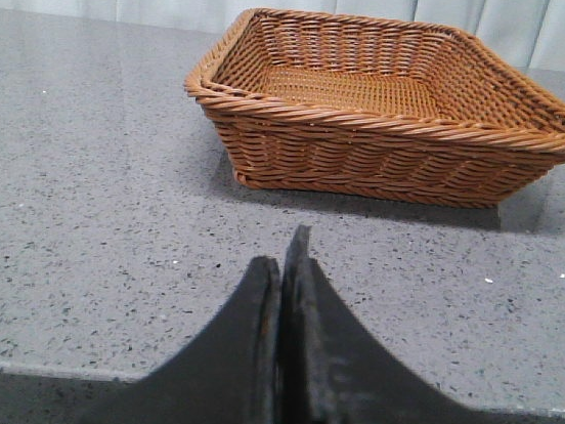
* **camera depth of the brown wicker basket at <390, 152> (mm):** 278
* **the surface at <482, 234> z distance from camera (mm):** 296
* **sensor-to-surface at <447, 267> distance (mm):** 263
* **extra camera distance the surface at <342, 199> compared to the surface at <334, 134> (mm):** 48
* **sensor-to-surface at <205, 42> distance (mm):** 671
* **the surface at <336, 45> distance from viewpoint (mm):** 551
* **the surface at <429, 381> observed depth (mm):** 197
